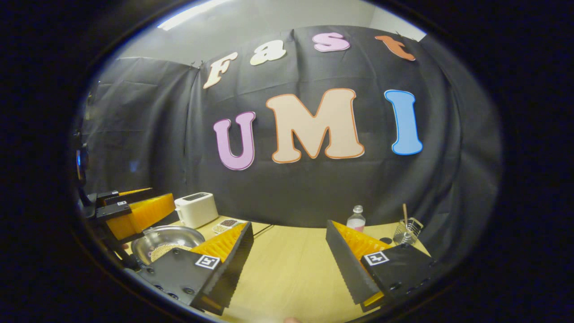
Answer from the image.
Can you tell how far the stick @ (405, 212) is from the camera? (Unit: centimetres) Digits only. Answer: 40.0
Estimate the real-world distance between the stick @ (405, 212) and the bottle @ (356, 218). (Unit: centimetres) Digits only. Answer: 26.3
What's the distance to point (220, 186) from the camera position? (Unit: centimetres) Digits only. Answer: 74.1
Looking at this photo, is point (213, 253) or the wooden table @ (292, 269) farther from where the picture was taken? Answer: wooden table @ (292, 269)
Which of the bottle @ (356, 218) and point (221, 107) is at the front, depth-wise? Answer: bottle @ (356, 218)
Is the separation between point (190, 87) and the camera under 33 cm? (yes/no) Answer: No.
